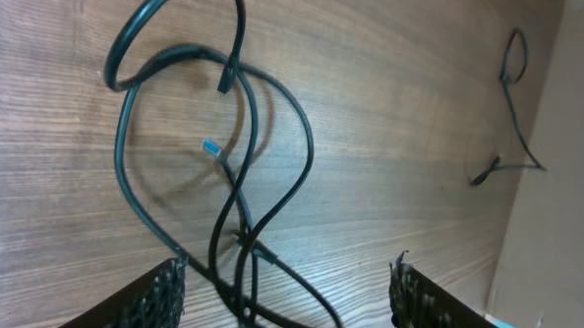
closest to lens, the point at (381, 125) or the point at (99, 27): The point at (99, 27)
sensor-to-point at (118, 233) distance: 23.4 centimeters
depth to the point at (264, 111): 28.9 centimeters
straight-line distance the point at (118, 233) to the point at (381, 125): 30.8 centimeters
